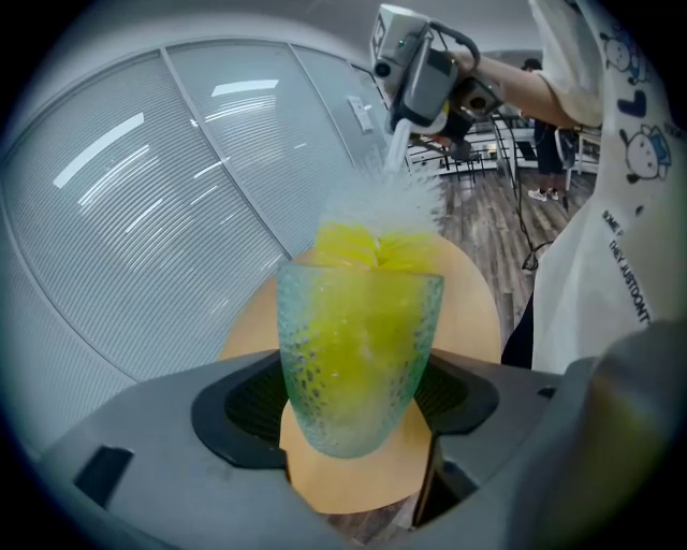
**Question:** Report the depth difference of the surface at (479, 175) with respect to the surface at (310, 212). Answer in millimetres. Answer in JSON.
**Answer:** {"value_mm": 962}

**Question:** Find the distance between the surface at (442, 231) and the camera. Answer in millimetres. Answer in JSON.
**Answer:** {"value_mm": 1539}

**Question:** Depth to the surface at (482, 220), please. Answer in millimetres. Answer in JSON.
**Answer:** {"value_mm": 1365}

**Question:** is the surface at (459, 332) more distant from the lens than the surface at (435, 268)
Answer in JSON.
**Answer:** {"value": false}

